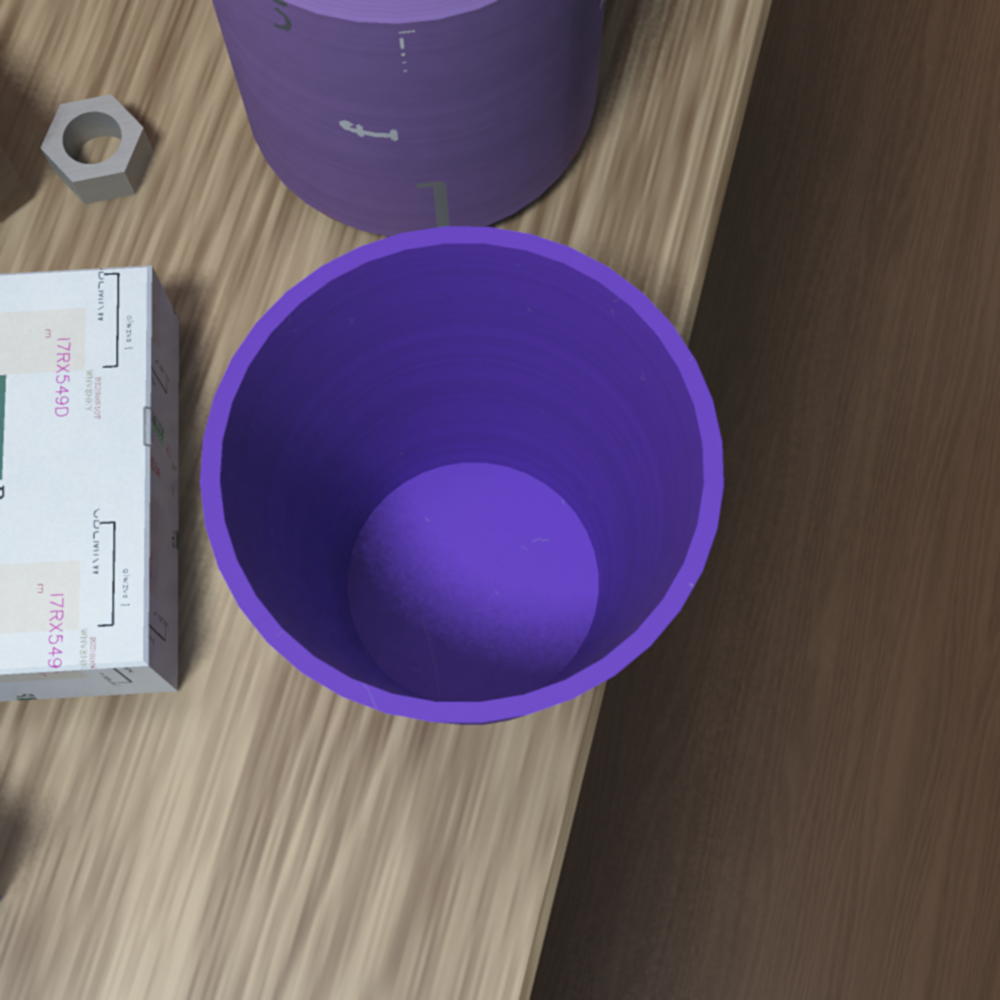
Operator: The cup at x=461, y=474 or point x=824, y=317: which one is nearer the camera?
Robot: I'd say the cup at x=461, y=474.
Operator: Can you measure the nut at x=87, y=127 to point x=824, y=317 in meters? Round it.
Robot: Around 0.79 m, point to point.
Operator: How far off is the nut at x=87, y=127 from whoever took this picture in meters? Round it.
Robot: It's roughly 0.34 m from the lens.
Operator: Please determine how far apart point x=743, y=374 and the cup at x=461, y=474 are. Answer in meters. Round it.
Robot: My estimate is 0.76 m.
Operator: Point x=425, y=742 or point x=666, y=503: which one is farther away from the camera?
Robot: Point x=425, y=742.
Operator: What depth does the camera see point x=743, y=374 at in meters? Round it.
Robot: Somewhere near 1.05 m.
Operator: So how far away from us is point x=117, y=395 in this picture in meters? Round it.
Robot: Roughly 0.30 m.
